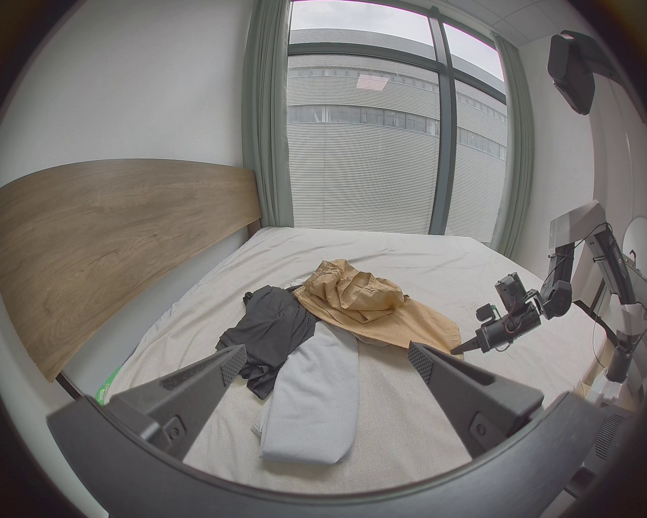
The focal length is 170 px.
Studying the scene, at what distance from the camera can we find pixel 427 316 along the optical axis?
16.05 inches

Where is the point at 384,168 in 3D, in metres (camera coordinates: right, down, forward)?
(0.531, -0.784, 1.359)

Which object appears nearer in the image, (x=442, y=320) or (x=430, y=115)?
(x=442, y=320)

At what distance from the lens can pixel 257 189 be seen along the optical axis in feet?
4.275

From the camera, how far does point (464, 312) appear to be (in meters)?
0.479

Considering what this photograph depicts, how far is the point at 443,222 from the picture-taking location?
1403 mm

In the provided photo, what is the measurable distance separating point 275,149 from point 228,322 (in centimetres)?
121.3

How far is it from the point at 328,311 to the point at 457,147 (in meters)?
1.796

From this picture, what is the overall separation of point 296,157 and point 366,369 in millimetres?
1512

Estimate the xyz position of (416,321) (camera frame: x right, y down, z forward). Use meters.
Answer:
(0.247, 0.166, 0.415)

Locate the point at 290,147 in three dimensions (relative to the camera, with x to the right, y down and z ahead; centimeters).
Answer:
(-27.3, -93.7, 130.3)

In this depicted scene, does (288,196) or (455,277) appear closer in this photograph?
(455,277)

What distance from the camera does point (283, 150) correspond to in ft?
3.810

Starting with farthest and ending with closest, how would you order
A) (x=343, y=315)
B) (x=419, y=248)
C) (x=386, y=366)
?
(x=419, y=248) → (x=343, y=315) → (x=386, y=366)

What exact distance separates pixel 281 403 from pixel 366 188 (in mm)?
1527

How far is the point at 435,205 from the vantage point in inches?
57.42

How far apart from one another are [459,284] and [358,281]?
49.3 centimetres

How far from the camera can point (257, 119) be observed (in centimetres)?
105.4

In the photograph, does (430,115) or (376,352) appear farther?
(430,115)

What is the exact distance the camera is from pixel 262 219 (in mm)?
1397

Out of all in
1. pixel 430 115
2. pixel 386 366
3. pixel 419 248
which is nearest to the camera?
pixel 386 366

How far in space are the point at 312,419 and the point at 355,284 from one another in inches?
15.26

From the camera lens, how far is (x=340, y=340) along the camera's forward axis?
0.400m
